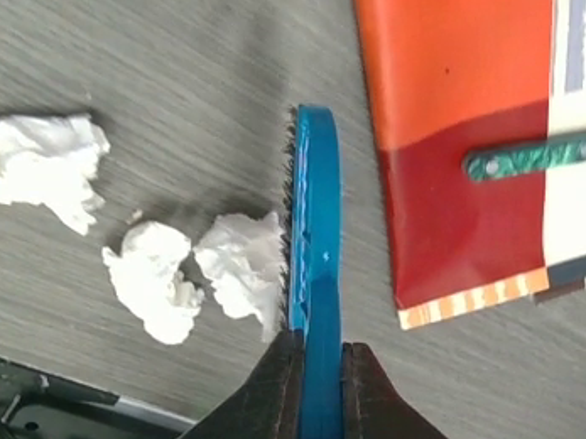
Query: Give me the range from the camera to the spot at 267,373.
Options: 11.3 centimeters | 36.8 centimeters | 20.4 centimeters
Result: 11.3 centimeters
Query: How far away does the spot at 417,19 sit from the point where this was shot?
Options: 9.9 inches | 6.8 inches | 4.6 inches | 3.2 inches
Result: 9.9 inches
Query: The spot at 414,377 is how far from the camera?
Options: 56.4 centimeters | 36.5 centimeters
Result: 36.5 centimeters
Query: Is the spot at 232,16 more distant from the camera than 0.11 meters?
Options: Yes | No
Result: Yes
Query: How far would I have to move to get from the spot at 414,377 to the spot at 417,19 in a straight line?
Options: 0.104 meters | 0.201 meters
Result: 0.201 meters
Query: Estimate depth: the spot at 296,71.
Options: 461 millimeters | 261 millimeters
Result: 261 millimeters
